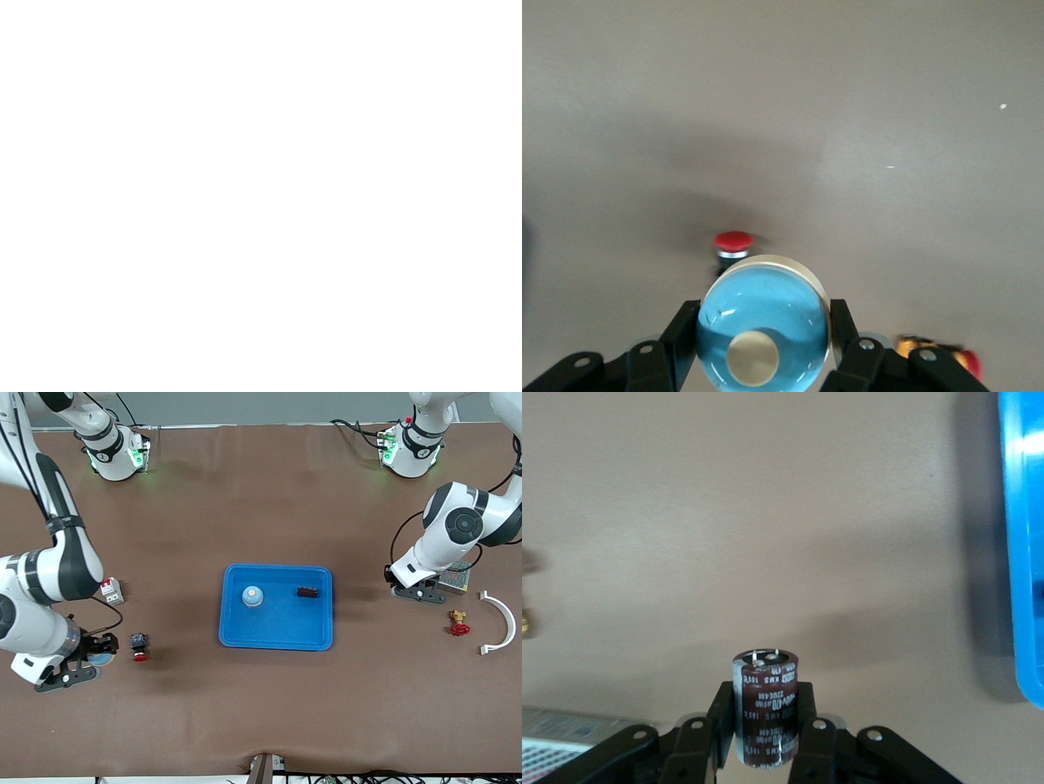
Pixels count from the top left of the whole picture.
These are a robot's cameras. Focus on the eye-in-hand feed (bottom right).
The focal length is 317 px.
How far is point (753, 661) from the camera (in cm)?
13.9
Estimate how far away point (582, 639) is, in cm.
25.8
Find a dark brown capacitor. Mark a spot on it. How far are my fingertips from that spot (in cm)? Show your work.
Where the fingertips would meet: pixel (765, 711), depth ≈ 16.4 cm
Dark brown capacitor: pixel (765, 705), depth ≈ 13.2 cm
Ahead = object depth − fingertip depth = 13.2 − 16.4 = -3.2 cm
Right of the fingertips ≈ 0.2 cm
Down from the fingertips ≈ -1.4 cm
Total distance = √(ahead² + right² + down²) = √((-3.2)² + 0.2² + (-1.4)²) = 3.5 cm
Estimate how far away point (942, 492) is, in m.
0.239
